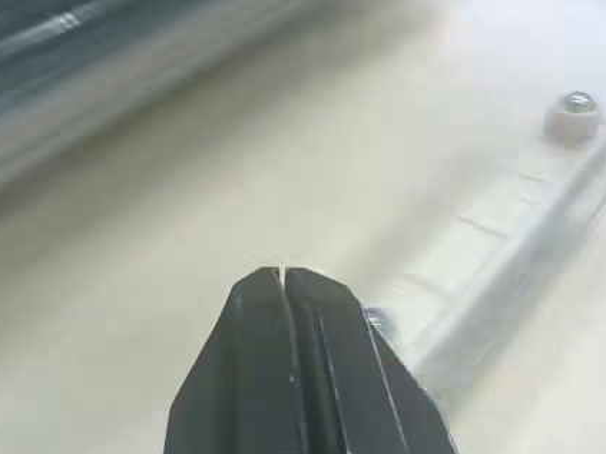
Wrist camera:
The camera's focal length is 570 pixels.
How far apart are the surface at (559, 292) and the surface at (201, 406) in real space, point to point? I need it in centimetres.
12 cm

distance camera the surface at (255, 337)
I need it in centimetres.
7 cm

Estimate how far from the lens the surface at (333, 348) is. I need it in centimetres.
7 cm

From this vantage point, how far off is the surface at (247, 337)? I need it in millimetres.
71 mm

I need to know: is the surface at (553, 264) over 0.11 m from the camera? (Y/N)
Y

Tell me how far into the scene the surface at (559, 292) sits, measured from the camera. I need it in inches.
6 in

